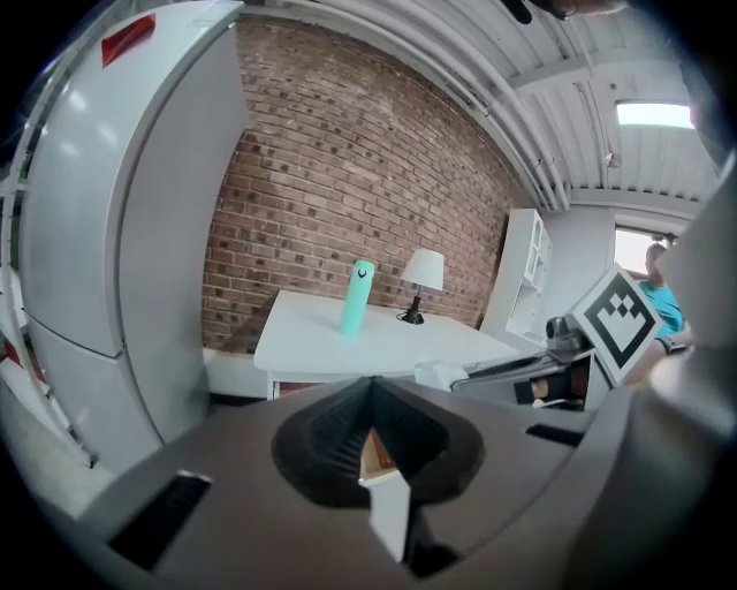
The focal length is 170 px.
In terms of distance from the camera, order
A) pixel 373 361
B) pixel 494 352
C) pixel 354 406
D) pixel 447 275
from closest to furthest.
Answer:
1. pixel 354 406
2. pixel 373 361
3. pixel 494 352
4. pixel 447 275

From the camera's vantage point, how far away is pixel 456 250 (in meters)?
1.21

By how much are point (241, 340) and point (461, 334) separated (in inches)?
44.89

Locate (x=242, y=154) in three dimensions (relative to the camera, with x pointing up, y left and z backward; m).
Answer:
(0.628, 0.570, -0.548)

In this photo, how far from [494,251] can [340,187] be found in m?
1.52

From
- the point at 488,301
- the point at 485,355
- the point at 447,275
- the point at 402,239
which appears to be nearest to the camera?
the point at 485,355

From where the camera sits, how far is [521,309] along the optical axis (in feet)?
5.62

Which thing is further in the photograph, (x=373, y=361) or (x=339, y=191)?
(x=339, y=191)

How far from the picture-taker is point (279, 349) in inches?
12.94

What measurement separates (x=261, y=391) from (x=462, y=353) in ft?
3.44

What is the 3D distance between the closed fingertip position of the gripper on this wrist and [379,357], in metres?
0.33

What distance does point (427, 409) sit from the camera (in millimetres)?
68

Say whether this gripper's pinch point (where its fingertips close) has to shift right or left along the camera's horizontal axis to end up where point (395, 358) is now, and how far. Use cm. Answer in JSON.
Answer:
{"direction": "right", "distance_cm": 6.0}

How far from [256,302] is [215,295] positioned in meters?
0.20

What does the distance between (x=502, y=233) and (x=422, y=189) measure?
112.9cm

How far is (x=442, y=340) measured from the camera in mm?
682

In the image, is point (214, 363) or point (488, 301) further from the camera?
point (488, 301)

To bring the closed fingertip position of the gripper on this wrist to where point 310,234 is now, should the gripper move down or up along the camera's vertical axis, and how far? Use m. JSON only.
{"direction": "up", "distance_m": 0.341}

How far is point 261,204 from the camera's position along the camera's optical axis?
0.65 meters

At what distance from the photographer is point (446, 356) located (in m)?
0.53

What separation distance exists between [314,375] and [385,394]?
1.124 feet

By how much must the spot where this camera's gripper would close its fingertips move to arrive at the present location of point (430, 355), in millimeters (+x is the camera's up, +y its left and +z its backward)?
(-138, -182, -402)

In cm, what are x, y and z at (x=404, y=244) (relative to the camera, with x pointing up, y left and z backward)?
(30.1, -21.2, -101.3)

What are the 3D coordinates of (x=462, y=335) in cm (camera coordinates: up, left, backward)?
(-21.8, -48.9, -84.0)

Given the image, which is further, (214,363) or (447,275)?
(447,275)

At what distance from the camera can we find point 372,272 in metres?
0.49

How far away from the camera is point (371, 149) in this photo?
0.78 metres
